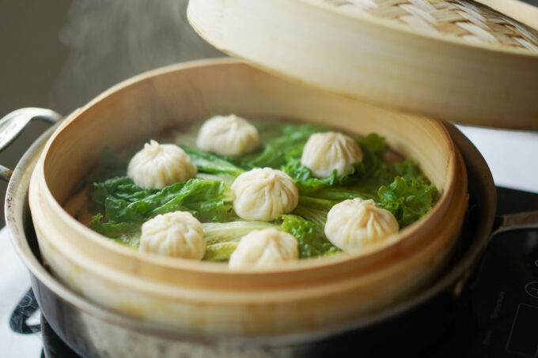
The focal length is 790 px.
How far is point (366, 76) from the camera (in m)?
0.45
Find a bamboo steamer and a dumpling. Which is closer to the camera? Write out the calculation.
Bamboo steamer: pixel (213, 283), depth ≈ 41.1 cm
Dumpling: pixel (358, 224), depth ≈ 49.5 cm
Comparison: 41.1 < 49.5
Closer: bamboo steamer
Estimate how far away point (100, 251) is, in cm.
42.8
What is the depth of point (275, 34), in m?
0.46
